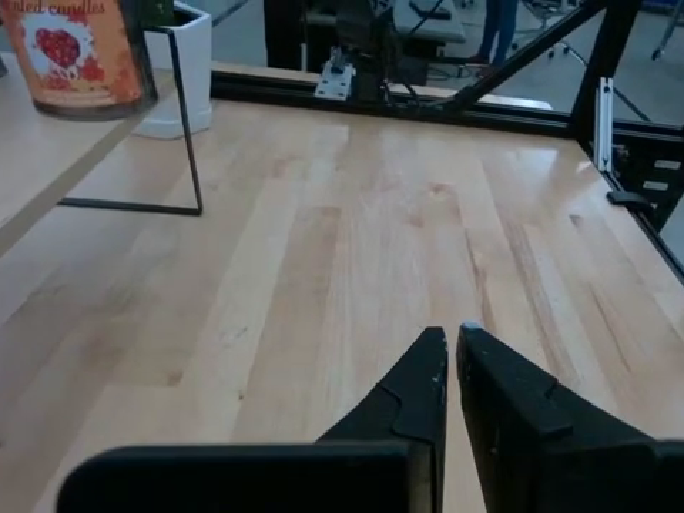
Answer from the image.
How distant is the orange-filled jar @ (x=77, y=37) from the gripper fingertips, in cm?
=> 29.6 cm
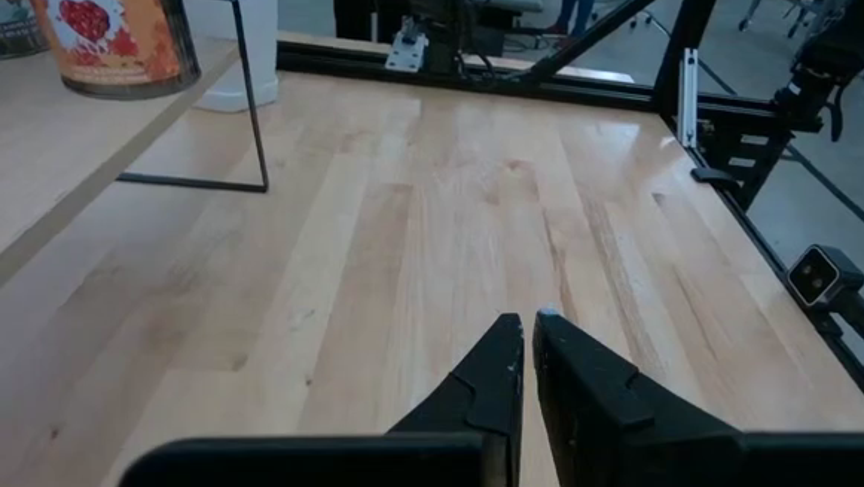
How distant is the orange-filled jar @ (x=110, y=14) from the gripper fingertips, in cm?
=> 29.5 cm
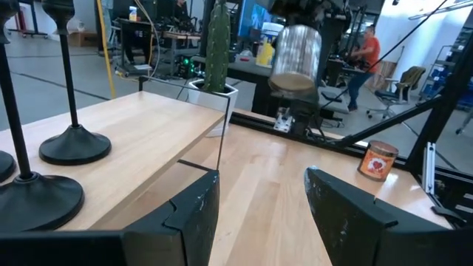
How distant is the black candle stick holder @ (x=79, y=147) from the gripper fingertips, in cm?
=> 23.5 cm
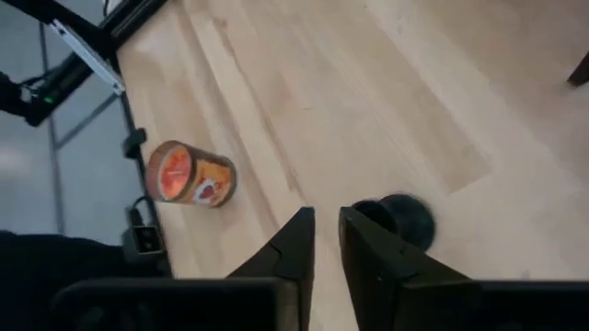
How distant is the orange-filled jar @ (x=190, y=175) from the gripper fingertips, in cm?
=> 27.1 cm
